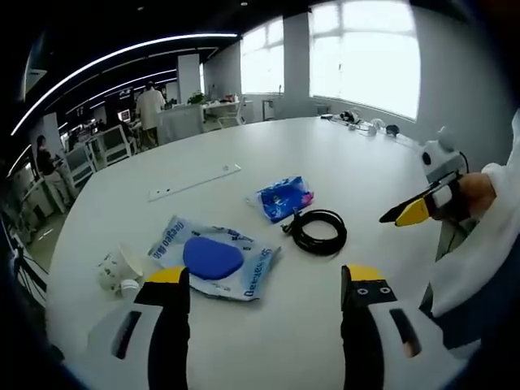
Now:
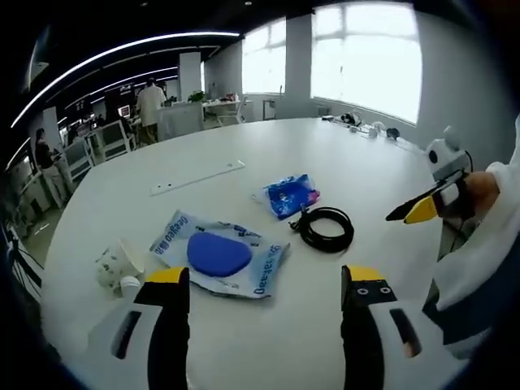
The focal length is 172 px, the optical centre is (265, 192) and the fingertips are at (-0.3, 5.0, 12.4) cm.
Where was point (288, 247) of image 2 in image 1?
[279, 250]
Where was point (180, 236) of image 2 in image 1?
[177, 241]
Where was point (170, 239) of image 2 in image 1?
[168, 244]
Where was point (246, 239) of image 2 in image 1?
[239, 243]
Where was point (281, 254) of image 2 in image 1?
[271, 258]
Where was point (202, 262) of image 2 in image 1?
[197, 265]
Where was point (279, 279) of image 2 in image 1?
[269, 282]
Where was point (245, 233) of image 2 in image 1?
[238, 237]
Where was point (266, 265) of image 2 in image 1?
[257, 268]
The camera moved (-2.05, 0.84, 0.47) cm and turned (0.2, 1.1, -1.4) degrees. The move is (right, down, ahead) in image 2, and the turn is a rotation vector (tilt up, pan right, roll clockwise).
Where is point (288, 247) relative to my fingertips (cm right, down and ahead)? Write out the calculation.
Match in image 1: (279, 250)
Lens distortion: small
With the camera's turn undone = (279, 250) rotated by (-0.2, -1.1, 1.4) degrees = (274, 251)
Shift in x = 274 − 288 = -14 px
Pixels from centre = 274 − 265 = 9 px
Depth = (focal length × move right − pixels from centre × move ahead) ÷ shift = (172 × (-2.05) − 9 × 0.47) ÷ (-14) = (-352.6 − 4.23) ÷ (-14) = -356.83 ÷ (-14) = 25.5 cm
Right of the camera ≈ 3.6 cm
Down from the camera ≈ 8.4 cm
Offset = (right, down, depth) − fingertips = (3.6, 8.4, 25.5) − (-0.3, 5.0, 12.4) = (3.9, 3.4, 13.1) cm
Between the fingers? no
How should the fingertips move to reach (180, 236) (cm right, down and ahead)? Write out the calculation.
Match in image 1: (177, 241)
Lens distortion: too large to triangulate
Depth by eye ≈ 27.1 cm
Right of the camera ≈ -15.1 cm
Down from the camera ≈ 7.8 cm
Offset = (right, down, depth) − fingertips = (-15.1, 7.8, 27.1) − (-0.3, 5.0, 12.4) = (-14.8, 2.8, 14.7) cm
Between the fingers? no
